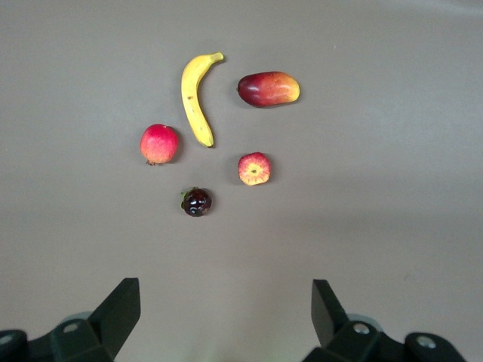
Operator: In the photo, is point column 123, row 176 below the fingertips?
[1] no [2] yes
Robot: 1
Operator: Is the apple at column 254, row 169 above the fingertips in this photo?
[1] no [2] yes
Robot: 2
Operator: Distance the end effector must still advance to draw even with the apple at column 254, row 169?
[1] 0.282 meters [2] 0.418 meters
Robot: 2
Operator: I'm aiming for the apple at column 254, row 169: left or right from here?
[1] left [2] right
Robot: 2
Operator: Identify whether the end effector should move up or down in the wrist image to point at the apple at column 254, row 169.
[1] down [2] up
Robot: 2
